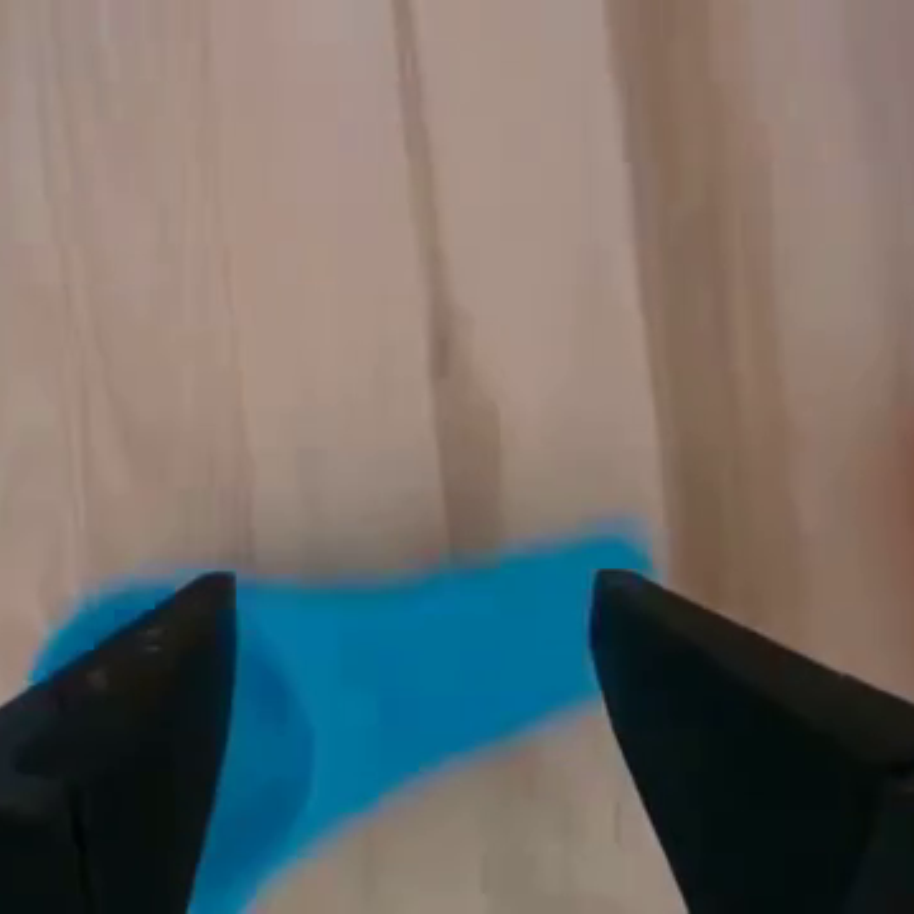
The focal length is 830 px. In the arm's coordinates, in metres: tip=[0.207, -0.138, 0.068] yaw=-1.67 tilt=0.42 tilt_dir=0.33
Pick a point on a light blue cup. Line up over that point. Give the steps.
Light blue cup: at (389, 674)
Spot straight below the gripper: (451, 564)
Gap right in the image ≈ -0.013 m
Gap up in the image ≈ -0.022 m
Image right, in the arm's axes = (cos(yaw), sin(yaw)) = (cos(-1.67), sin(-1.67)) = (-0.099, -0.995)
Image up, in the arm's axes = (-sin(yaw), cos(yaw)) = (0.995, -0.099)
Move = gap right × image right + gap up × image up = -0.013 × (-0.099, -0.995) + (-0.022) × (0.995, -0.099) = (-0.021, 0.015) m
New position = tip + move = (0.207, -0.138) + (-0.021, 0.015) = (0.186, -0.123) m
Length of the move = √((-0.021)² + 0.015²) = 0.026 m
Lined up before the move (within 0.02 m)? 0.026 ≥ 0.02, so no
